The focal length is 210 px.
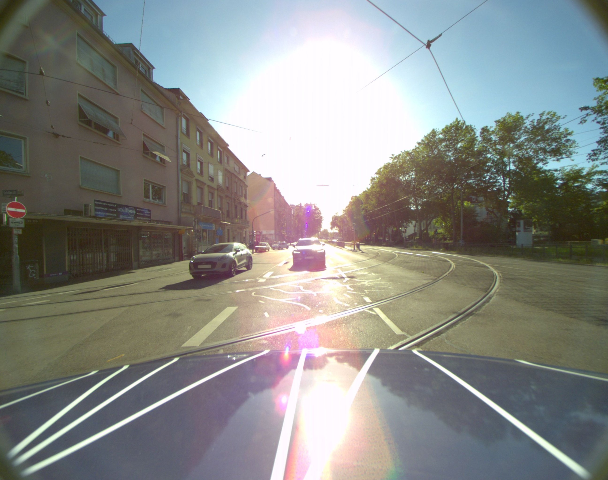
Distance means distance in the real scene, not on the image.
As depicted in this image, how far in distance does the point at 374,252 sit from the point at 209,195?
19.1m

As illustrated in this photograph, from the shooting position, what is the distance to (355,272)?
31.7ft

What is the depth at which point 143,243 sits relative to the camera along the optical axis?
1457 centimetres

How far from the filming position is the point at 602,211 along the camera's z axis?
33.2 m

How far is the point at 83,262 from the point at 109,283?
21.9ft

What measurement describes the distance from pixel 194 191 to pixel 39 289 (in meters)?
13.9

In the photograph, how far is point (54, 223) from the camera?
9521 millimetres

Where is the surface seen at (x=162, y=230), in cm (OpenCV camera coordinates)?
(-1063, -86, 1587)

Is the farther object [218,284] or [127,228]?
[127,228]

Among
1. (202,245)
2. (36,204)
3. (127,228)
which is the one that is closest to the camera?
(36,204)

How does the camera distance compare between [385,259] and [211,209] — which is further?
[211,209]

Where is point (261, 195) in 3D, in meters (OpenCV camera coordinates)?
(-13.23, -14.04, 64.56)

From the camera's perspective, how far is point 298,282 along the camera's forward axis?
26.9 ft

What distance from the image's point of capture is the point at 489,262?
12017 millimetres

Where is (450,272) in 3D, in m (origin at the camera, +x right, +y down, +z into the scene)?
(6.19, 1.29, 9.11)

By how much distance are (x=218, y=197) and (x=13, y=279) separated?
59.9ft

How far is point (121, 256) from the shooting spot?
1301 cm

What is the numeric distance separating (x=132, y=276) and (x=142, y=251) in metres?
3.65

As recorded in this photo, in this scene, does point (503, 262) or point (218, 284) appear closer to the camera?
point (218, 284)

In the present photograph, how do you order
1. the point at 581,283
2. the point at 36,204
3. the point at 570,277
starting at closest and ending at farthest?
the point at 581,283 < the point at 570,277 < the point at 36,204

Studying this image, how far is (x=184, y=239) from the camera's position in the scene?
19042 mm

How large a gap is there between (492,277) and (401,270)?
320 centimetres

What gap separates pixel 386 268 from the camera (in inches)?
417
